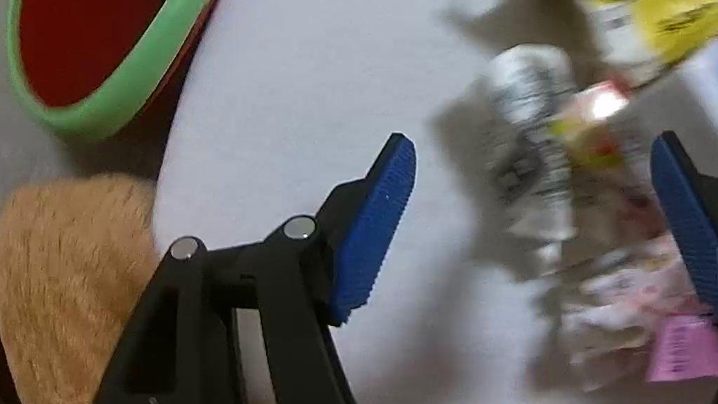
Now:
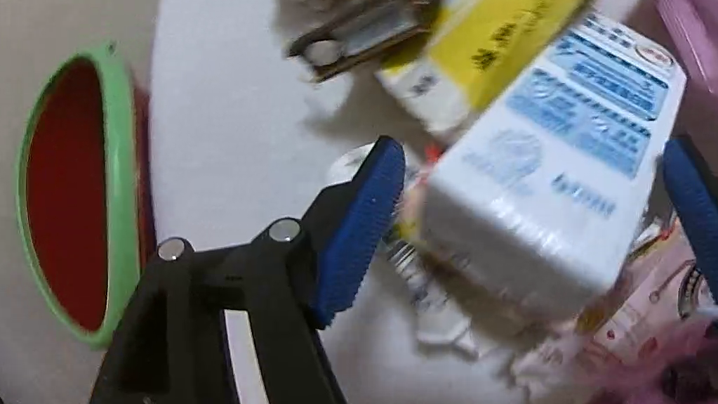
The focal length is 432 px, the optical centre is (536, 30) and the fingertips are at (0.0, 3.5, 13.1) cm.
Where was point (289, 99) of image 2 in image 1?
out of view
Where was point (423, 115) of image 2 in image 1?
[609, 45]
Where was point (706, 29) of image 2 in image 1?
out of view
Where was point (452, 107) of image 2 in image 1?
[634, 49]
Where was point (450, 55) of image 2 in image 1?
[649, 10]
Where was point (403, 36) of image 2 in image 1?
out of view
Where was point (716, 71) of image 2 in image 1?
out of view
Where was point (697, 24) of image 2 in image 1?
out of view
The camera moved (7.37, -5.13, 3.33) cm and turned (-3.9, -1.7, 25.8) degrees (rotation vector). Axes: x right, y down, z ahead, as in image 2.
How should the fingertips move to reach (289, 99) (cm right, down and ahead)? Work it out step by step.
In image 1: out of view, so can't triangulate
Estimated depth ~ 20.2 cm
Right of the camera ~ -13.2 cm
Down from the camera ~ 3.7 cm
From the fingertips = (right, down, depth) - fingertips = (-13.2, 3.7, 20.2) - (0.0, 3.5, 13.1) = (-13.2, 0.2, 7.1) cm
If I closed now, would that point be between the fingertips? no
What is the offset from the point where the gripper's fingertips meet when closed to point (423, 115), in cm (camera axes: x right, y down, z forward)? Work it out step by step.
In image 1: (609, 45)
Lens distortion: small
Corrected for the turn = (609, 45) rotated by (3.9, 1.7, -25.8) degrees = (615, -20)
Parallax in x = 615 - 423 = 192 px
Pixels from centre = 615 - 536 = 79 px
Depth = (focal length * move right - pixels from centre * move ahead) / parallax = (432 * 7.37 - 79 * 3.33) / 192 = (3183.84 - 263.07) / 192 = 2920.77 / 192 = 15.2 cm
Right of the camera ~ -4.1 cm
Down from the camera ~ 3.1 cm
From the fingertips = (right, down, depth) - fingertips = (-4.1, 3.1, 15.2) - (0.0, 3.5, 13.1) = (-4.1, -0.4, 2.1) cm
If I closed now, would that point be between the fingertips? no
